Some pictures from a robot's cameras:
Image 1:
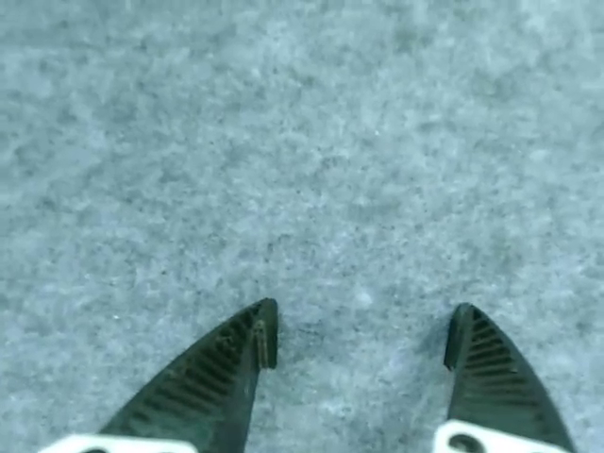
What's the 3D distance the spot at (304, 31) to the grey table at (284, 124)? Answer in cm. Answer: about 2.6cm
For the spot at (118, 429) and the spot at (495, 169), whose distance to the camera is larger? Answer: the spot at (495, 169)
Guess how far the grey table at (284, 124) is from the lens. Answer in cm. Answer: about 12.0cm
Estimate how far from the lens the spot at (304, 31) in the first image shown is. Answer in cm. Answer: about 11.9cm
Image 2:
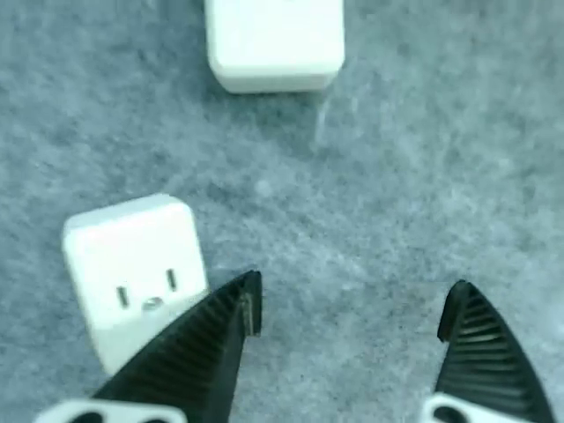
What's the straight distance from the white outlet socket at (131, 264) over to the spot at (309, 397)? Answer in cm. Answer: about 7.7cm
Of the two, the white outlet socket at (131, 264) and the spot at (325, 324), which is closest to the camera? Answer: the white outlet socket at (131, 264)
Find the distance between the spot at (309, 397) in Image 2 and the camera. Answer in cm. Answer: about 13.9cm
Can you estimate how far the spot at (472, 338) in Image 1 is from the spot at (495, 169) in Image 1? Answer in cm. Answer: about 4.7cm
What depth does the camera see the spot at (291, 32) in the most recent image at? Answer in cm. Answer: about 9.1cm
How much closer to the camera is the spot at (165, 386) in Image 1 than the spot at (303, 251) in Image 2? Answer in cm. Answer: 4.0cm
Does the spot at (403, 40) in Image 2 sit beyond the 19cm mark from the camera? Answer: no
